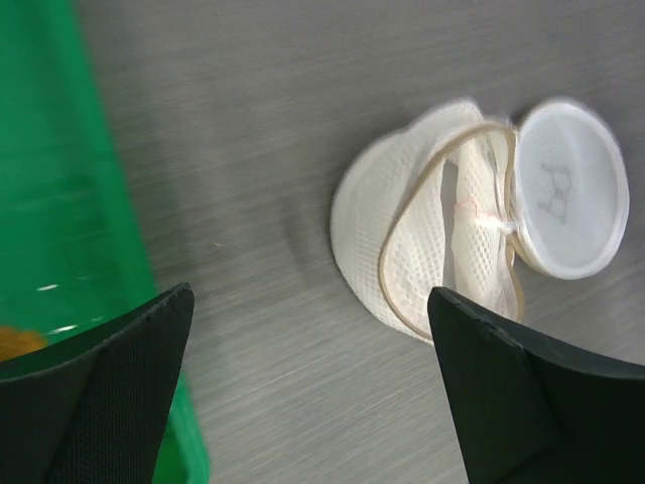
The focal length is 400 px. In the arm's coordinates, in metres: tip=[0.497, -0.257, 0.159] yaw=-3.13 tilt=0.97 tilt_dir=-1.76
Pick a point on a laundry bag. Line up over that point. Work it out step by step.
Laundry bag: at (460, 192)
Where the gripper would land: (259, 282)
Gap right in the image ≈ 0.140 m
Gap up in the image ≈ 0.065 m
Image right, in the arm's axes = (cos(yaw), sin(yaw)) = (cos(-3.13), sin(-3.13)) = (-1.000, -0.012)
Image up, in the arm's axes = (-sin(yaw), cos(yaw)) = (0.012, -1.000)
Move = gap right * image right + gap up * image up = 0.140 * (-1.000, -0.012) + 0.065 * (0.012, -1.000) = (-0.139, -0.067) m
Goal = tip + move = (0.497, -0.257) + (-0.139, -0.067) = (0.358, -0.324) m
Distance to move = sqrt((-0.139)^2 + (-0.067)^2) = 0.154 m
Lined up to begin with (within 0.02 m)? 0.154 >= 0.02, so no
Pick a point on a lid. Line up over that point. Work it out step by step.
Lid: at (569, 184)
Where the gripper would land: (259, 282)
Gap right in the image ≈ 0.291 m
Gap up in the image ≈ 0.090 m
Image right, in the arm's axes = (cos(yaw), sin(yaw)) = (cos(-3.13), sin(-3.13)) = (-1.000, -0.012)
Image up, in the arm's axes = (-sin(yaw), cos(yaw)) = (0.012, -1.000)
Move = gap right * image right + gap up * image up = 0.291 * (-1.000, -0.012) + 0.090 * (0.012, -1.000) = (-0.290, -0.093) m
Goal = tip + move = (0.497, -0.257) + (-0.290, -0.093) = (0.207, -0.350) m
Distance to move = sqrt((-0.290)^2 + (-0.093)^2) = 0.305 m
Lined up to begin with (within 0.02 m)? 0.305 >= 0.02, so no
